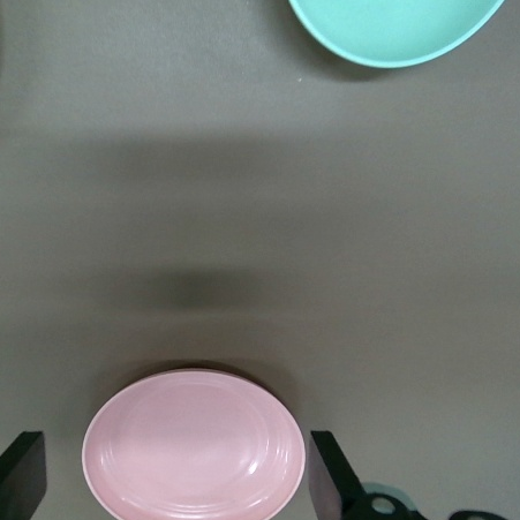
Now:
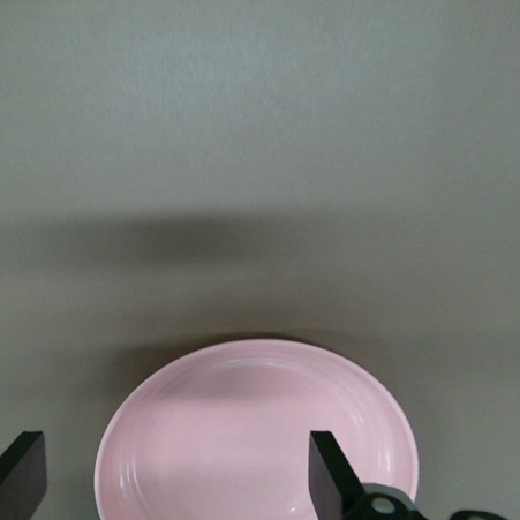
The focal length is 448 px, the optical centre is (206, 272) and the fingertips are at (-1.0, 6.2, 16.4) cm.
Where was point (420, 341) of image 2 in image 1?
[316, 373]
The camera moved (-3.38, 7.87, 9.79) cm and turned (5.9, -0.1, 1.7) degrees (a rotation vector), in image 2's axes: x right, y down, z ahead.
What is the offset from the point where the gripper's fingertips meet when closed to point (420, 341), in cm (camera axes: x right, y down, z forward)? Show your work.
Match in image 1: (316, 373)
Lens distortion: small
Without the rotation = (316, 373) rotated by (-5.9, 0.1, -1.7) degrees = (324, 419)
Parallax in x = 324 - 420 = -96 px
Pixels from centre = 324 - 206 = 118 px
Depth = (focal length × move right - pixels from centre × move ahead) / parallax = (448 × (-3.38) - 118 × 9.79) / (-96) = (-1514.24 - 1155.22) / (-96) = -2669.46 / (-96) = 27.8 cm
Right of the camera = (x - centre x) × depth / focal length = (420 - 206) × 27.8 / 448 = 13.3 cm
Down from the camera = (y - centre y) × depth / focal length = (341 - 272) × 27.8 / 448 = 4.3 cm
Offset = (right, down, depth) - fingertips = (13.3, 4.3, 27.8) - (-1.0, 6.2, 16.4) = (14.3, -1.9, 11.4) cm
Would closing now pinch that exact spot? no
